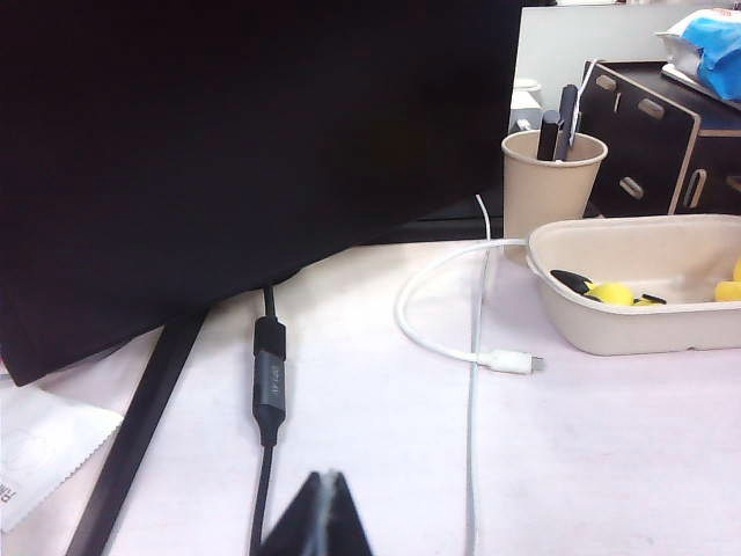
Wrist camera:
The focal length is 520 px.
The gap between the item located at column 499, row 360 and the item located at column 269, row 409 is 7.8 cm.
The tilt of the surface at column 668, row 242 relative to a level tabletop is 78°.
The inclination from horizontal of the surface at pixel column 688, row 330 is 73°.
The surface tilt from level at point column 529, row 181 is 79°.
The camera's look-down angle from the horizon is 33°.
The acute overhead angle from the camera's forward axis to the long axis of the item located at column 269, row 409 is 6°.
